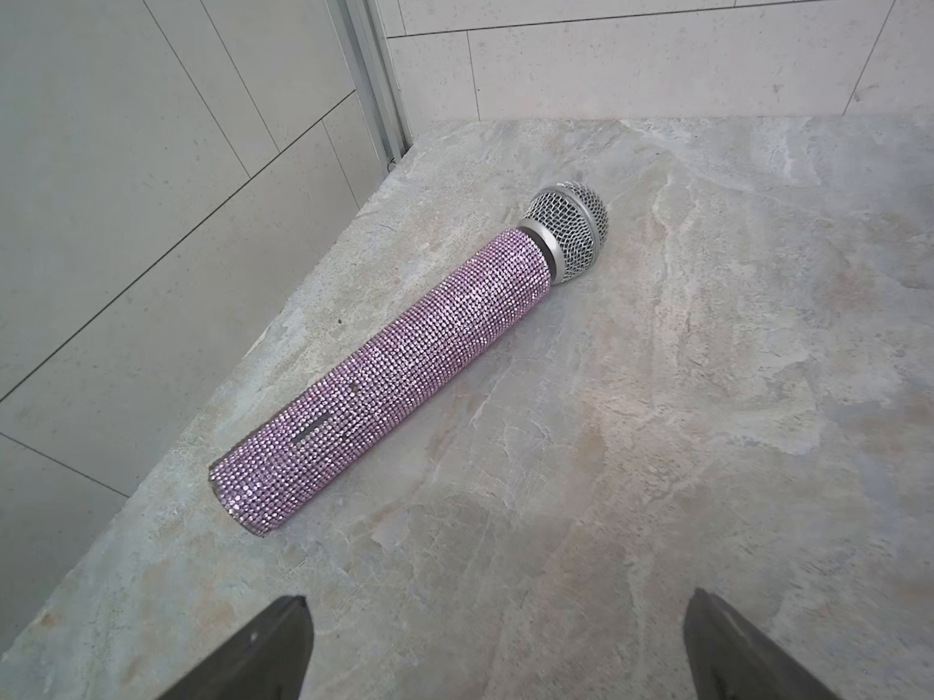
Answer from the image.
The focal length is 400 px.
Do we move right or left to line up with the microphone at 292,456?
Left.
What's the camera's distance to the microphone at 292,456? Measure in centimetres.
17.0 centimetres.
